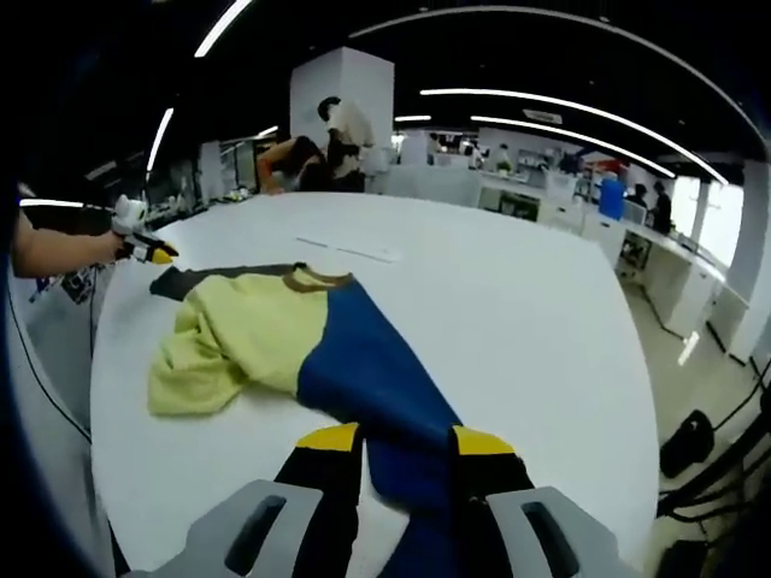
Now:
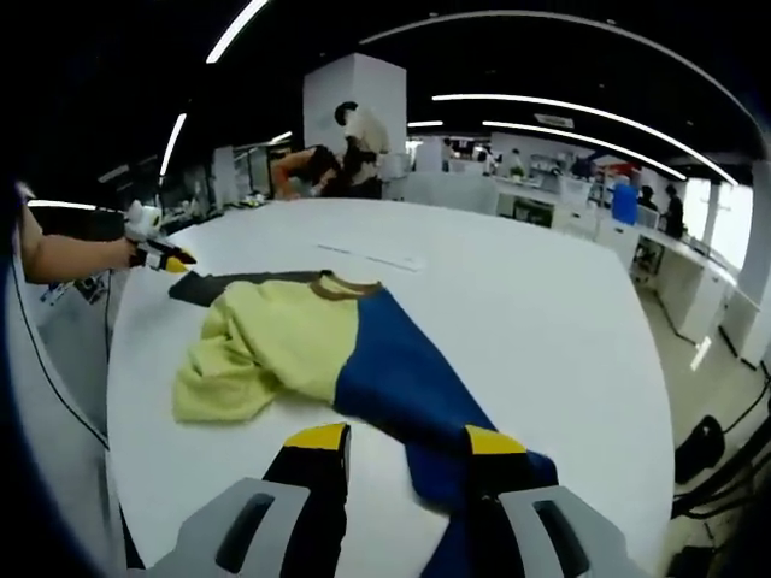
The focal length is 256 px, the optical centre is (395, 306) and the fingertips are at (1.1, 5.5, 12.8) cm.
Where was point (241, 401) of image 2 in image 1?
[210, 394]
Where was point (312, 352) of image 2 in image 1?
[279, 344]
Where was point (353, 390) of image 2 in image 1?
[316, 382]
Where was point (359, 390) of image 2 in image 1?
[323, 383]
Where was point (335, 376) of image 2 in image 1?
[298, 367]
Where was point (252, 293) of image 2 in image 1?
[225, 286]
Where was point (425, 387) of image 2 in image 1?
[393, 381]
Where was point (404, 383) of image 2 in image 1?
[367, 376]
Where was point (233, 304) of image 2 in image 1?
[205, 298]
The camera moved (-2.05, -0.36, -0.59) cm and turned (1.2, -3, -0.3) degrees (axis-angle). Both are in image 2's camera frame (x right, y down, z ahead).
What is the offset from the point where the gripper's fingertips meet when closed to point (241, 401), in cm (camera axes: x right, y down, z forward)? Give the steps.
Same point in image 1: (210, 394)
Lens distortion: too large to triangulate
Depth ≈ 20.3 cm
Right of the camera ≈ -14.9 cm
Down from the camera ≈ 9.3 cm
From the fingertips = (right, down, depth) − fingertips = (-14.9, 9.3, 20.3) − (1.1, 5.5, 12.8) = (-16.0, 3.8, 7.5) cm
Between the fingers? no
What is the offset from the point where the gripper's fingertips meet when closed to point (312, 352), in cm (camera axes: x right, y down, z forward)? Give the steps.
Same point in image 1: (279, 344)
Lens distortion: too large to triangulate
Depth ≈ 23.6 cm
Right of the camera ≈ -8.0 cm
Down from the camera ≈ 4.5 cm
From the fingertips = (right, down, depth) − fingertips = (-8.0, 4.5, 23.6) − (1.1, 5.5, 12.8) = (-9.1, -1.0, 10.8) cm
Between the fingers? no
